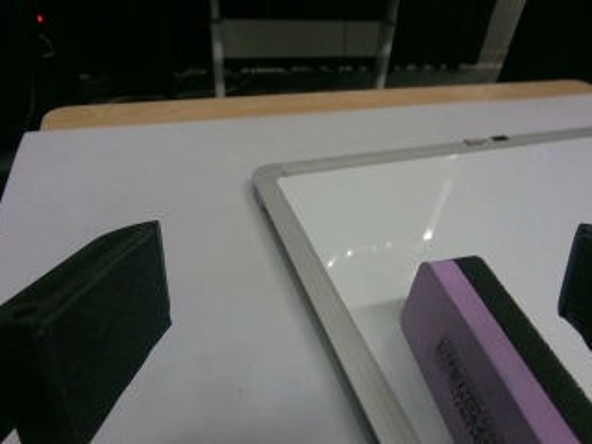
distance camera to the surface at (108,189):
29.8 cm.
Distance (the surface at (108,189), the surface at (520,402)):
28.2 cm.
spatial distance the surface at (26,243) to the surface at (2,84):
121.6 cm.
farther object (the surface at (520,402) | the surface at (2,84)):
The surface at (2,84).
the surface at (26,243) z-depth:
25.3 cm.
